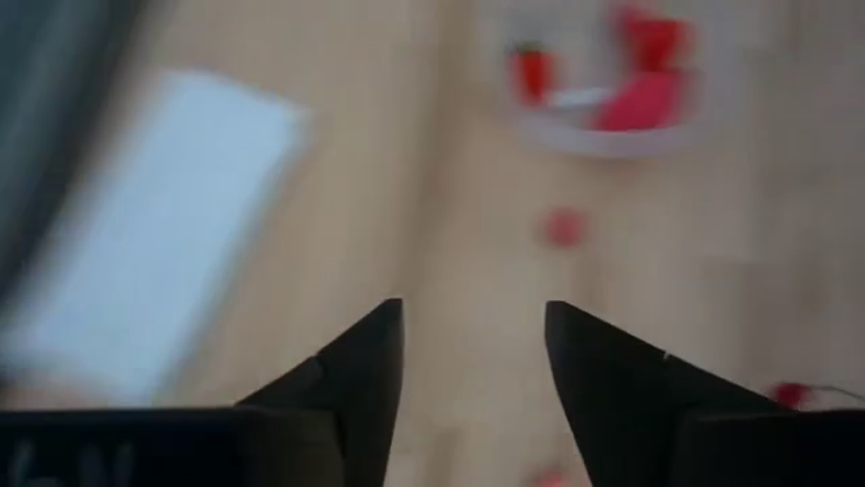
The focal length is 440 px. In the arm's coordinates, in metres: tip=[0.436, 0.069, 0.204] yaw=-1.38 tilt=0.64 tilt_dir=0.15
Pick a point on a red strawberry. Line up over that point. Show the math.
Red strawberry: pixel (533, 60)
Going straight down, the gripper lands at: (441, 360)
Gap right in the picture ≈ 0.076 m
Gap up in the picture ≈ 0.242 m
Picture right, in the arm's axes = (cos(yaw), sin(yaw)) = (cos(-1.38), sin(-1.38)) = (0.190, -0.982)
Picture up, in the arm's axes = (-sin(yaw), cos(yaw)) = (0.982, 0.190)
Move = gap right × picture right + gap up × picture up = 0.076 × (0.190, -0.982) + 0.242 × (0.982, 0.190) = (0.252, -0.029) m
Target = tip + move = (0.436, 0.069) + (0.252, -0.029) = (0.688, 0.040) m
Length of the move = √(0.252² + (-0.029)²) = 0.254 m
Already lined up (within 0.02 m)? 0.254 ≥ 0.02, so no
